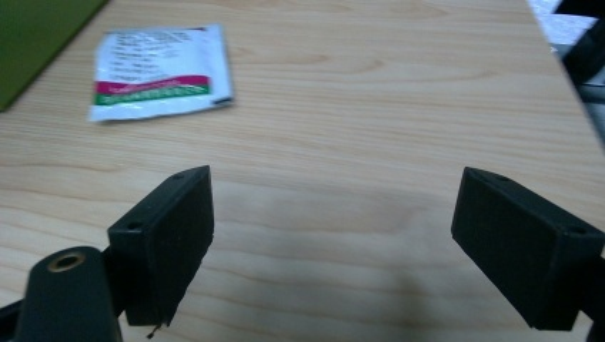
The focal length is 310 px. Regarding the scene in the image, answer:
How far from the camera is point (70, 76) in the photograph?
7.09 inches

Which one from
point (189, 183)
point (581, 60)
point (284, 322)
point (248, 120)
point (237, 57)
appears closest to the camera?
point (189, 183)

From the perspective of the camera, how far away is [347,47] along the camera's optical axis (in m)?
0.195

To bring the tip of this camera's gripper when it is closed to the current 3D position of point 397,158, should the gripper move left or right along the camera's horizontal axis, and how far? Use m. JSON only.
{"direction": "right", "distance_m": 0.036}

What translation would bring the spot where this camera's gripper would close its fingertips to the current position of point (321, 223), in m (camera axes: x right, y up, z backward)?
(-0.001, -0.015, -0.017)

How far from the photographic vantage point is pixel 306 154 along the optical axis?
14.8 centimetres

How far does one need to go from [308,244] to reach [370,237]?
0.025 meters

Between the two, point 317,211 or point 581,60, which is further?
point 581,60

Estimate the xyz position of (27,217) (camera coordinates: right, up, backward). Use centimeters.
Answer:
(-11.6, -2.0, -13.0)

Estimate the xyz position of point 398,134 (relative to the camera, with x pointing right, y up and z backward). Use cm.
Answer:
(4.9, 1.8, -15.6)

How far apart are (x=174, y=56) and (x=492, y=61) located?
189 mm

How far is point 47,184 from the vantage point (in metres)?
0.139

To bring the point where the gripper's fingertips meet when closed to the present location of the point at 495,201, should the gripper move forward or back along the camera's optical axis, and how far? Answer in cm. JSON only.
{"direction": "back", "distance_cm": 3.5}

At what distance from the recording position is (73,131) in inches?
6.16

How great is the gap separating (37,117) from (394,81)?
0.636ft

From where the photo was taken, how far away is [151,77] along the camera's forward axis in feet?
0.546

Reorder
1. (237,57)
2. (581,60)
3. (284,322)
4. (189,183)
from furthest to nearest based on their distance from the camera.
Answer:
(581,60) → (237,57) → (284,322) → (189,183)

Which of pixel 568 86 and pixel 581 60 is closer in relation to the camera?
pixel 568 86

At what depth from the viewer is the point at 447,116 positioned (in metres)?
0.162

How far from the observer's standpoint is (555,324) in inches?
2.60

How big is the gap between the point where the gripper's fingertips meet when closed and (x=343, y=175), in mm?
32

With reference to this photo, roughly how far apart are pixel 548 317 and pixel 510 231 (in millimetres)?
19

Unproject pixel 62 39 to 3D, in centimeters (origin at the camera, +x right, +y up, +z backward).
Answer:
(-14.9, 8.2, -19.1)

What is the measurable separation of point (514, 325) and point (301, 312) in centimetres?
7.5

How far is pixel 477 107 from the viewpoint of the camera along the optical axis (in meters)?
0.166

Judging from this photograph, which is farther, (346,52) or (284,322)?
(346,52)

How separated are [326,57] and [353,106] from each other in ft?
0.143
